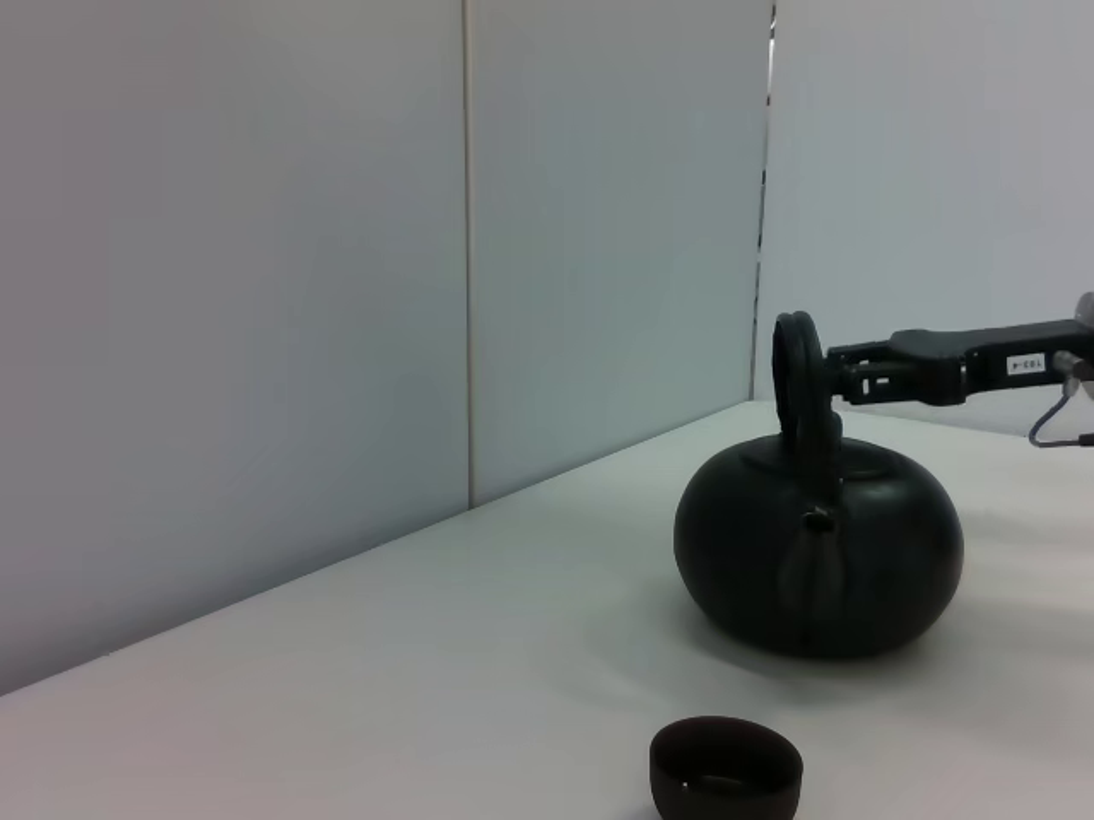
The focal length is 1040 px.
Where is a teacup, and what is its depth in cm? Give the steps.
Pixel: (727, 771)
Endpoints: (650, 767), (802, 767)
Span in pixels = 802 - 650 = 152 px
Physical span ~ 5.1 cm
Distance = focal length * physical span / span in pixels = 1040 * 5.1 / 152 = 34.9 cm
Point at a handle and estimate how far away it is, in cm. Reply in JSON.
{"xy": [795, 378], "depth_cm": 46.2}
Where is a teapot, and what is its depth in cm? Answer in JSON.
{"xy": [821, 547], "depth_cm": 44.4}
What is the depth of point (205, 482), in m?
0.53
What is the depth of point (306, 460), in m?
0.58
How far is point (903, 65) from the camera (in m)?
0.87
